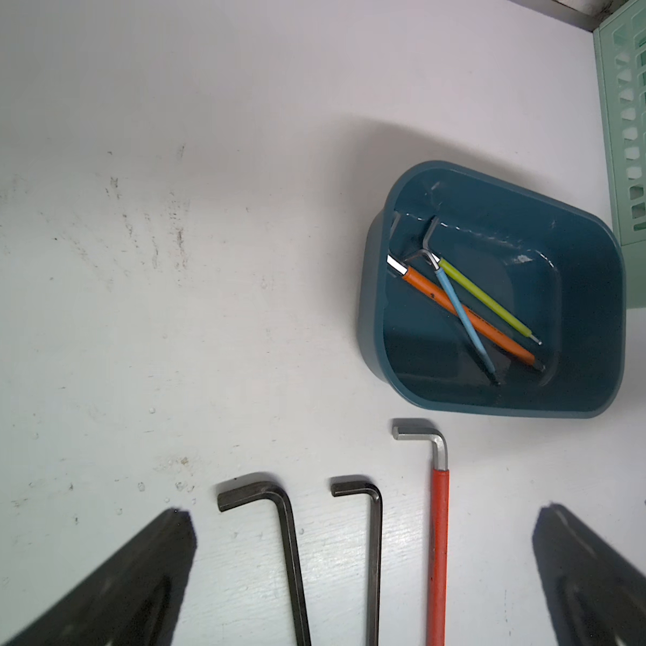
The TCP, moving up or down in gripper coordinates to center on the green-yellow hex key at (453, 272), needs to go 24 mm down.
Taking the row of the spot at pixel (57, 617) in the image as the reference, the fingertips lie above it.
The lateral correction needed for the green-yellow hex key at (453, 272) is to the right.
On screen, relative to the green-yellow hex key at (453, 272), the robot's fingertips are lower.
